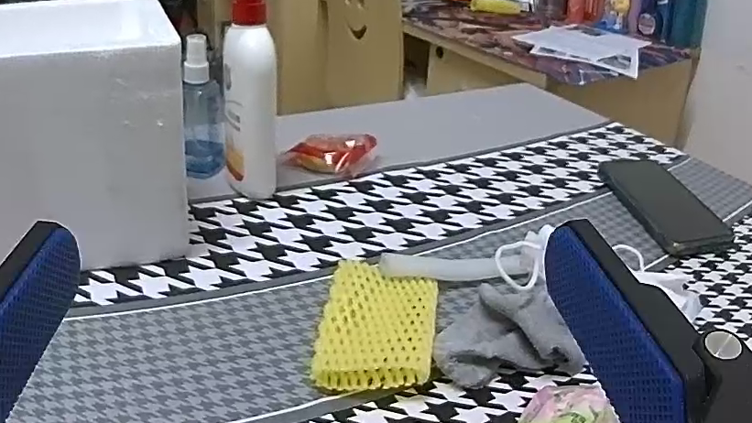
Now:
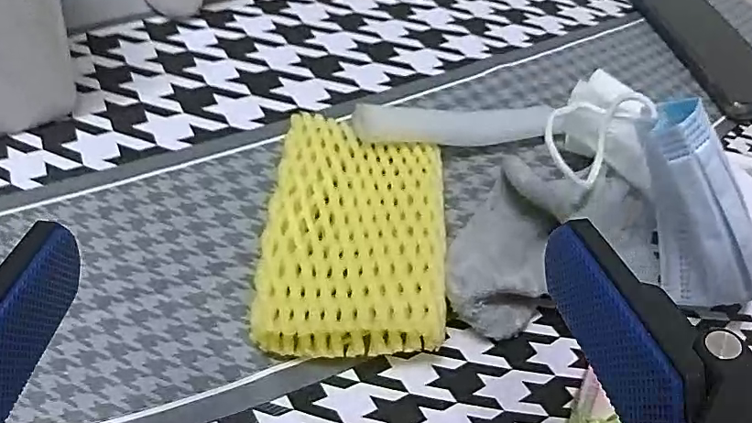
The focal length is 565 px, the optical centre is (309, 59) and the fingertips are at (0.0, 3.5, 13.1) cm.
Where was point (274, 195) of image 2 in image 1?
[326, 305]
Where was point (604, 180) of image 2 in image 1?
[543, 293]
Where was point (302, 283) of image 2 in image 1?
[344, 347]
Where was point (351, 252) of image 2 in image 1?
[374, 333]
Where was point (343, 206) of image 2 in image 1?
[370, 310]
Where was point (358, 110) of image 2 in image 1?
[383, 258]
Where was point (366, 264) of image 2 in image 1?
[384, 340]
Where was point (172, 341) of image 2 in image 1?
[259, 384]
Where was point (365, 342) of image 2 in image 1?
[382, 379]
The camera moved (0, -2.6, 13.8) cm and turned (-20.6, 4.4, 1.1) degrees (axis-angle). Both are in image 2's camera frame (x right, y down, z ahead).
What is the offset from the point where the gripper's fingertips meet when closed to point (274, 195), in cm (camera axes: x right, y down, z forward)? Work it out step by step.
Same point in image 1: (326, 305)
Lens distortion: too large to triangulate
Depth by eye ≈ 21.3 cm
Right of the camera = (x − centre x) × depth ÷ focal length = (274 − 309) × 21.3 ÷ 565 = -1.3 cm
Down from the camera = (y − centre y) × depth ÷ focal length = (195 − 59) × 21.3 ÷ 565 = 5.1 cm
Offset = (right, down, depth) − fingertips = (-1.3, 5.1, 21.3) − (0.0, 3.5, 13.1) = (-1.3, 1.6, 8.2) cm
Between the fingers? no
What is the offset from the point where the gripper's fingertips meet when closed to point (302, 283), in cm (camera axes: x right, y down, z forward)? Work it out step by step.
Same point in image 1: (344, 347)
Lens distortion: too large to triangulate
Depth by eye ≈ 17.8 cm
Right of the camera ≈ -0.2 cm
Down from the camera ≈ 7.5 cm
Offset = (right, down, depth) − fingertips = (-0.2, 7.5, 17.8) − (0.0, 3.5, 13.1) = (-0.2, 4.0, 4.7) cm
Between the fingers? no
